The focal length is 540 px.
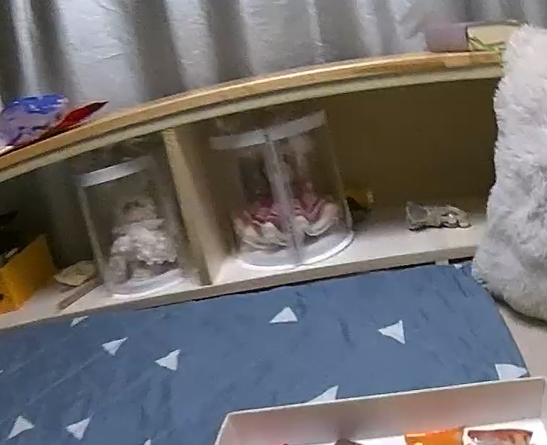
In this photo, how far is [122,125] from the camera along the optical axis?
2.521 feet

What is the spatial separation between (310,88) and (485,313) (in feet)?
1.243

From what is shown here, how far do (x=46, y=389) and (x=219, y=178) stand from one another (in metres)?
0.427

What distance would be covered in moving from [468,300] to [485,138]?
437mm

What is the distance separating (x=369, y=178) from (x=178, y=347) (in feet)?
1.646

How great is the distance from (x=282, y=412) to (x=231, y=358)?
0.580 ft

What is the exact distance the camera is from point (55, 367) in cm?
73.5

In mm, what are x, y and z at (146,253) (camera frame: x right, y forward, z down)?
(-209, 876, 45)

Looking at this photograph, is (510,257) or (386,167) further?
(386,167)

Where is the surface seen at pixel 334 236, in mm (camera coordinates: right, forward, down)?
(99, 869, 22)

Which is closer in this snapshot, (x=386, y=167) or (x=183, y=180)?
(x=183, y=180)

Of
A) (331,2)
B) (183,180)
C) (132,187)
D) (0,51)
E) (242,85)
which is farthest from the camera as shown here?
(0,51)

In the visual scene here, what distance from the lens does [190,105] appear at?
29.48 inches

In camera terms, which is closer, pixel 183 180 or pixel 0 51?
pixel 183 180

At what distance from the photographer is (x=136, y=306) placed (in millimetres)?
858

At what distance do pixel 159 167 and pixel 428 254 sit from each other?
44.4 centimetres

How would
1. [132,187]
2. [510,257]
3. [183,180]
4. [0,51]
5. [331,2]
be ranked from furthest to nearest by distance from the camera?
[0,51]
[331,2]
[132,187]
[183,180]
[510,257]

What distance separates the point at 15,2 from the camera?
1.025m

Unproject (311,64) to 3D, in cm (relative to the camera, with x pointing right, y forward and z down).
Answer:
(6.5, 104.4, -31.7)

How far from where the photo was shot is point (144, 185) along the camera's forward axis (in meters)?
0.874

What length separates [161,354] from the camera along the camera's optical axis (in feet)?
2.324

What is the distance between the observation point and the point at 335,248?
86.1 cm

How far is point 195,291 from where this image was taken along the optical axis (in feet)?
2.758
